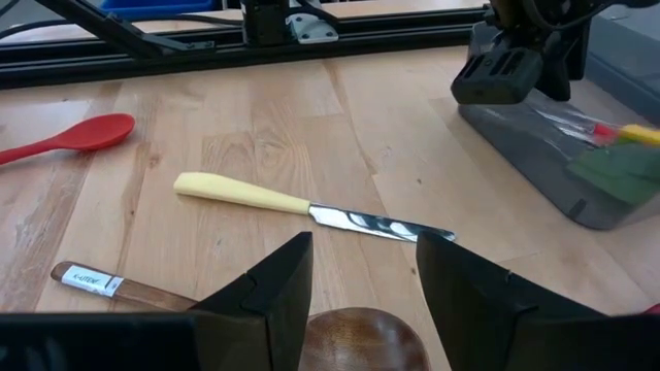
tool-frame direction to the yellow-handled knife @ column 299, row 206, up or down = down
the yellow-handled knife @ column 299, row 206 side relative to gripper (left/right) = left
